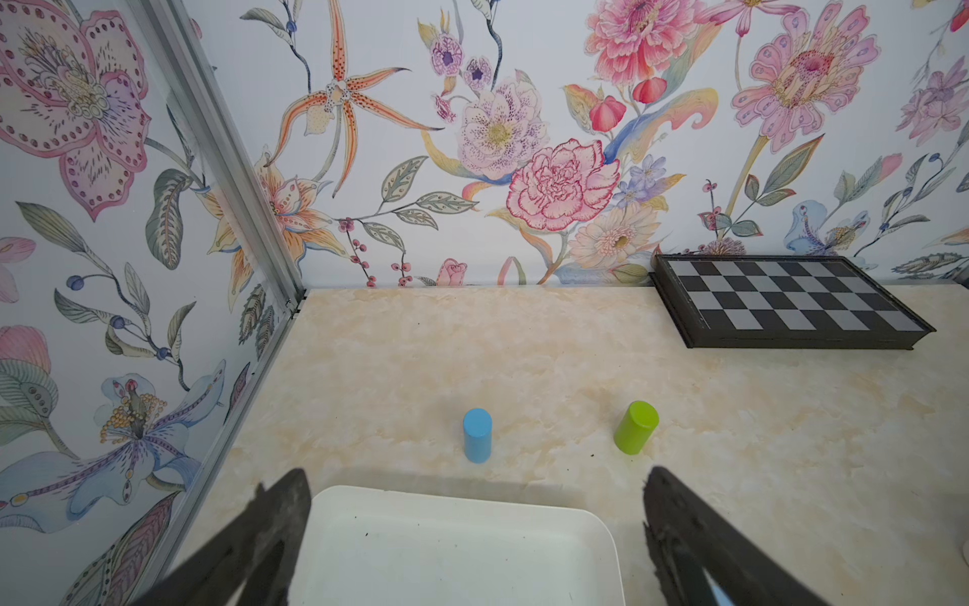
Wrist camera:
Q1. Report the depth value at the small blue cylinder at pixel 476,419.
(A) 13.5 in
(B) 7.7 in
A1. A

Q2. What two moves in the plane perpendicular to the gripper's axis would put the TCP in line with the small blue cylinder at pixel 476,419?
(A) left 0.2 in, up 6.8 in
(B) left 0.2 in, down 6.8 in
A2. B

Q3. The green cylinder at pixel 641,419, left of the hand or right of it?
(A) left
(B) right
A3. B

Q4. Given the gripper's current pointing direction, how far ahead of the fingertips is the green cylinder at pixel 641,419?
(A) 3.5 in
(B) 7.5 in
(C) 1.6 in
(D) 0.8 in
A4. B

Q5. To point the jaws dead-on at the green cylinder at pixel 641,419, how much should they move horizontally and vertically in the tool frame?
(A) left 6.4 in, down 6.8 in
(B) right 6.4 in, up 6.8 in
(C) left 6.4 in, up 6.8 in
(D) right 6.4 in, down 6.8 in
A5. D

